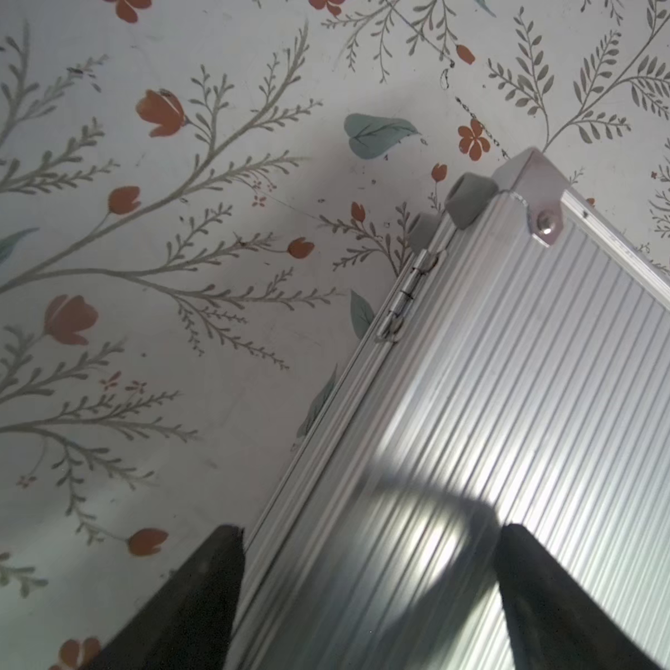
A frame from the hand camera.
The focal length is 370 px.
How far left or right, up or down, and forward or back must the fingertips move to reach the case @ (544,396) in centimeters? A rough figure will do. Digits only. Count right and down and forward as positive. (4, -3, 2)
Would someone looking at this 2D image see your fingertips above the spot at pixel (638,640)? yes
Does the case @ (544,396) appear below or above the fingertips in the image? above
